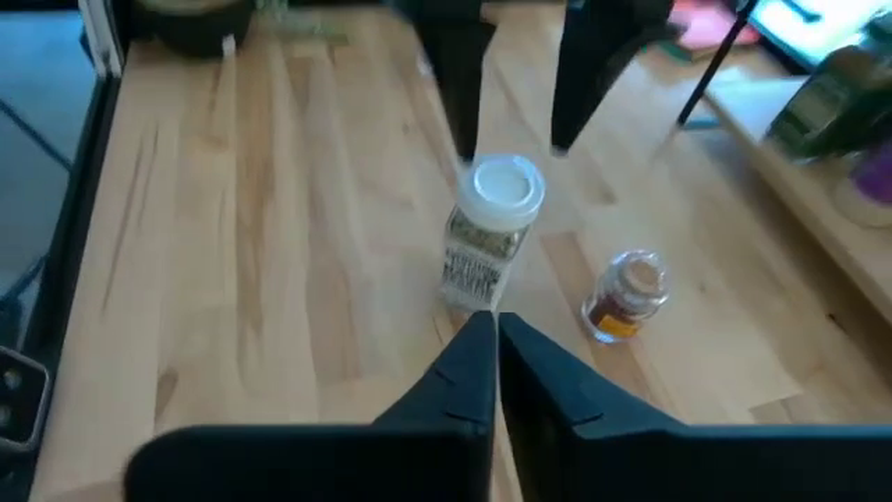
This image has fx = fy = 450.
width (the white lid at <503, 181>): 45 mm
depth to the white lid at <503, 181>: 235 mm
